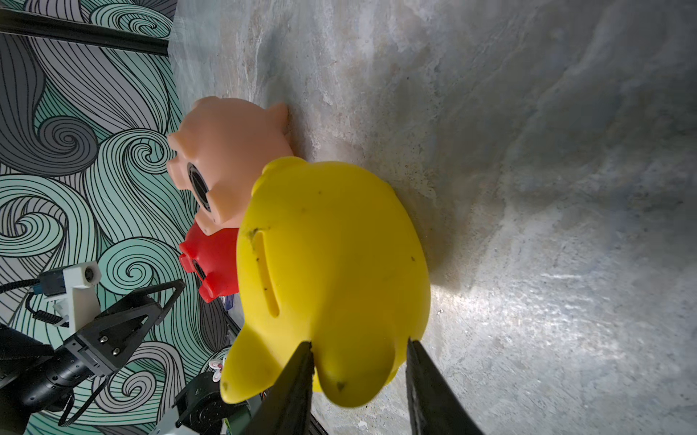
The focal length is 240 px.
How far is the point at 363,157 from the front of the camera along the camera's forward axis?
0.197 meters

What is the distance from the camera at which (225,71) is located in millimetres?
367

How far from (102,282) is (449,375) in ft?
2.691

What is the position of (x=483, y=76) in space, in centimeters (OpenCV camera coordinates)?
(6.7, -6.7, 12.7)

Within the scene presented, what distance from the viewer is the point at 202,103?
20.9 cm

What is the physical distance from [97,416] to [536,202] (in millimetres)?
974

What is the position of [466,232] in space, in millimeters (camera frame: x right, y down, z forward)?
(66, 10, 144)

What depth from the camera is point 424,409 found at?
0.219 feet

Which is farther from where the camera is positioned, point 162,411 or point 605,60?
point 162,411

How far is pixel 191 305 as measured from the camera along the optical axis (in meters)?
0.719

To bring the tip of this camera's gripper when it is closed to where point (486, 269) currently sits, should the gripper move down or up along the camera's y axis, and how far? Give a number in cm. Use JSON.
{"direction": "up", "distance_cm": 2.2}

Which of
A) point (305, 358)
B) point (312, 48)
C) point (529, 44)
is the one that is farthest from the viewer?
point (312, 48)

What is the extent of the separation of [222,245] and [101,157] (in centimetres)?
56.7

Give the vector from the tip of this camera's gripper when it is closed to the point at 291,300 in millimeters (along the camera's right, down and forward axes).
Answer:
(-26, -18, 4)

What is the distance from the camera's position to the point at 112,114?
0.620 m

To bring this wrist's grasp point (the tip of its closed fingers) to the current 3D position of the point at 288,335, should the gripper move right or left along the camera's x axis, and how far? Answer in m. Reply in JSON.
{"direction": "left", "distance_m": 0.028}

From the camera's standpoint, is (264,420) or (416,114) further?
(416,114)

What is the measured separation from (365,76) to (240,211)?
0.475 ft

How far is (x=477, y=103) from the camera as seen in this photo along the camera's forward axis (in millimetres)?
131

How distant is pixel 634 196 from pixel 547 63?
0.204 ft

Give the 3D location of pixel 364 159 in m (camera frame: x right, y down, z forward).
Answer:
(0.008, -0.041, 0.197)

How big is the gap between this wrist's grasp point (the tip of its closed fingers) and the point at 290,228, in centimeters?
5.4

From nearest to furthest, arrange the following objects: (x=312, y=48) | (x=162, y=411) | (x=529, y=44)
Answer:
(x=529, y=44) → (x=312, y=48) → (x=162, y=411)

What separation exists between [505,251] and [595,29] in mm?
95

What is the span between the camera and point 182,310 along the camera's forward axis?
2.315 ft

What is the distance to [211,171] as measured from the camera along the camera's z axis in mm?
200

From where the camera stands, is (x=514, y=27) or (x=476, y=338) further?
(x=476, y=338)
